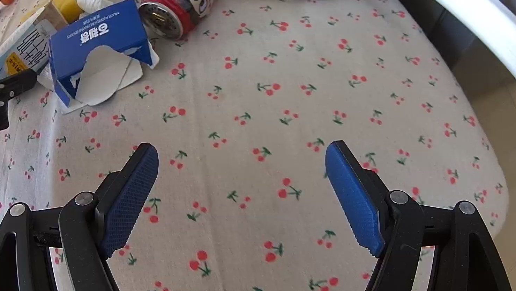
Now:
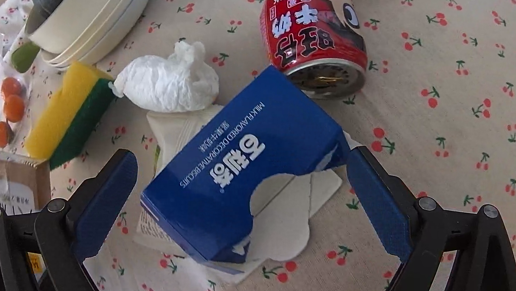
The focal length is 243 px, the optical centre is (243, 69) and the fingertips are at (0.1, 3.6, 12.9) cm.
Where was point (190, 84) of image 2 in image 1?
out of view
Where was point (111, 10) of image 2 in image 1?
out of view
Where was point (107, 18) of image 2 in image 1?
out of view
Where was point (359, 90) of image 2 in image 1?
[186, 39]
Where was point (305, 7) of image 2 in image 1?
out of view
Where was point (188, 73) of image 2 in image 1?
out of view
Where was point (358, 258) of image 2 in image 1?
[126, 126]
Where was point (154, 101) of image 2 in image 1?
[84, 1]
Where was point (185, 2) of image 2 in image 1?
out of view
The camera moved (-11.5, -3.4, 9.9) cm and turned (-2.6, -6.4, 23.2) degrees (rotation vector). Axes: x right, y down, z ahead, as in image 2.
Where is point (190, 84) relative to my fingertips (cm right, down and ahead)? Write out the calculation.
Match in image 1: out of view, so can't triangulate
Estimated depth ≈ 14.2 cm
Right of the camera = (x − centre x) × depth / focal length = (190 − 243) × 14.2 / 243 = -3.1 cm
Down from the camera = (y − centre y) × depth / focal length = (84 − 69) × 14.2 / 243 = 0.9 cm
From the fingertips = (right, down, depth) − fingertips = (-3.1, 0.9, 14.2) − (0.1, 3.6, 12.9) = (-3.2, -2.7, 1.3) cm
Between the fingers? no
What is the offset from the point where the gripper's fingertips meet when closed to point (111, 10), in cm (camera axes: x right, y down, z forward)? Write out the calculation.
Match in image 1: out of view, so can't triangulate
Estimated depth ≈ 22.2 cm
Right of the camera ≈ -13.7 cm
Down from the camera ≈ -6.1 cm
From the fingertips = (right, down, depth) − fingertips = (-13.7, -6.1, 22.2) − (0.1, 3.6, 12.9) = (-13.8, -9.7, 9.3) cm
Between the fingers? no
